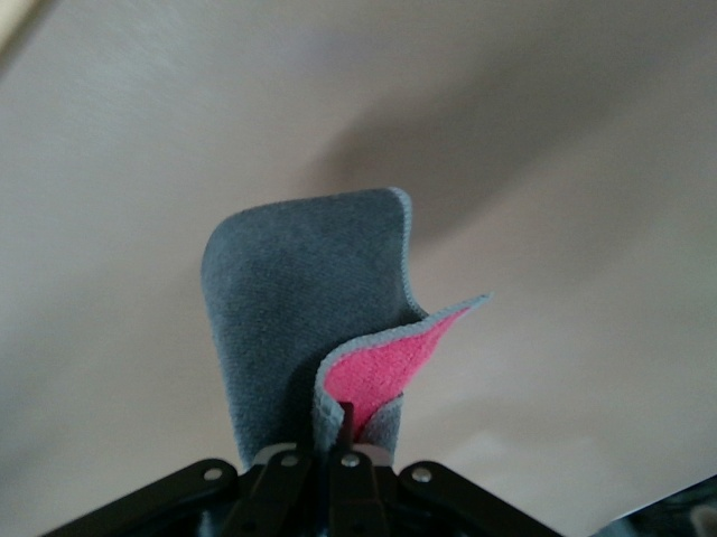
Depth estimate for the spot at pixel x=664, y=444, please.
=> 21.1 in
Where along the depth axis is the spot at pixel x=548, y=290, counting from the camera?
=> 15.5 in
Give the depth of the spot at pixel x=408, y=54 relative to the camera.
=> 11.1 in
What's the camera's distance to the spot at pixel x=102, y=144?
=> 11.4 in
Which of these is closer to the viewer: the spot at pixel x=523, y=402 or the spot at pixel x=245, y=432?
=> the spot at pixel x=245, y=432
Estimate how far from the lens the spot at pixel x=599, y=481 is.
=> 22.2 in
